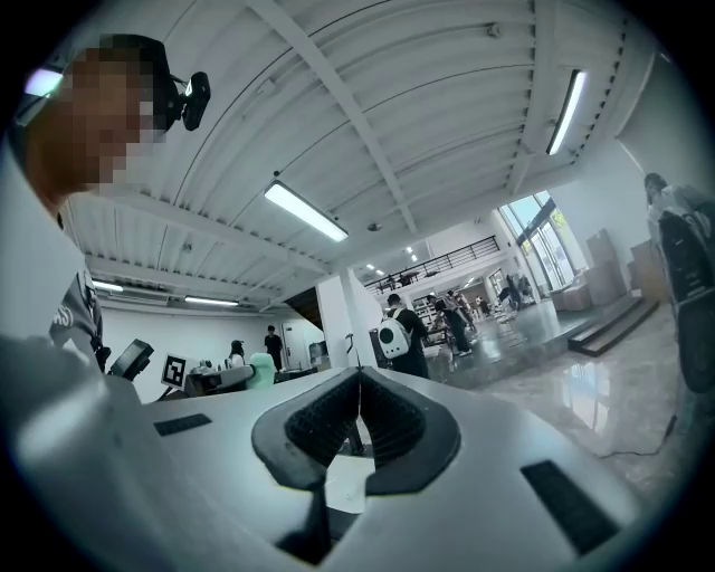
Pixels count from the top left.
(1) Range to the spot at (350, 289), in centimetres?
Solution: About 321.4 cm.
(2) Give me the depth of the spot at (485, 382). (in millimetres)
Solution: About 2038 mm.
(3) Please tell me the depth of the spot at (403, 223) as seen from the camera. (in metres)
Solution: About 2.799 m.
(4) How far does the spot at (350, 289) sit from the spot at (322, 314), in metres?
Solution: About 0.975 m.
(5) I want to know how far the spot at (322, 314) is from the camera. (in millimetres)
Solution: About 3676 mm.
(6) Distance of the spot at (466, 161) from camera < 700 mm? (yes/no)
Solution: No.
